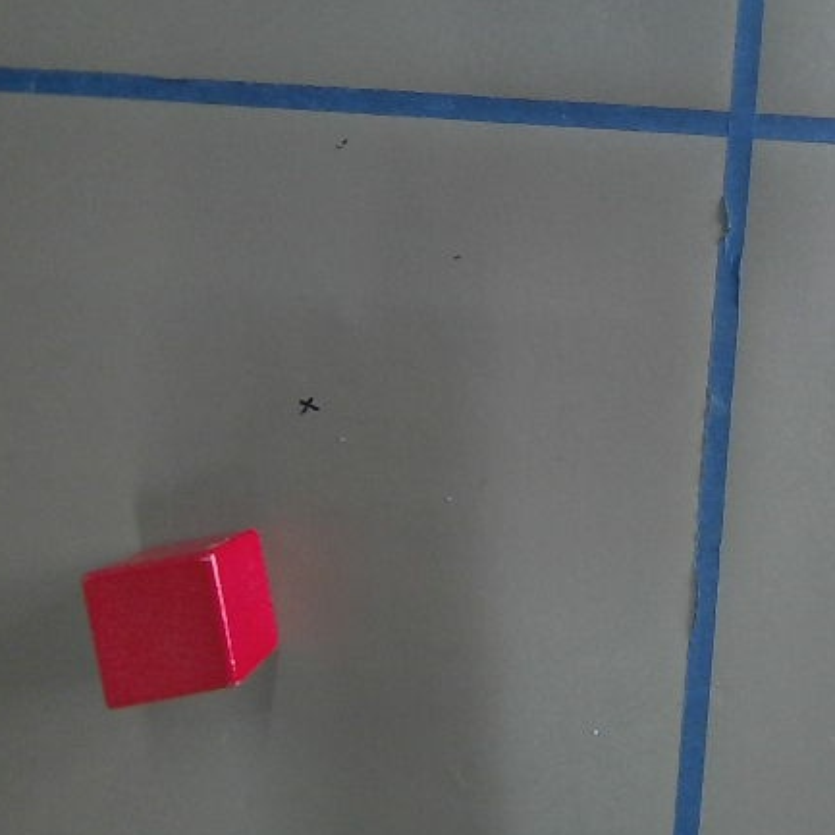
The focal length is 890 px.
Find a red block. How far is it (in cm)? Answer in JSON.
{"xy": [180, 614], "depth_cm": 31.3}
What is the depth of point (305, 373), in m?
0.361
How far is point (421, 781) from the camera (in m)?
0.364
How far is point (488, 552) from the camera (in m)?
0.361
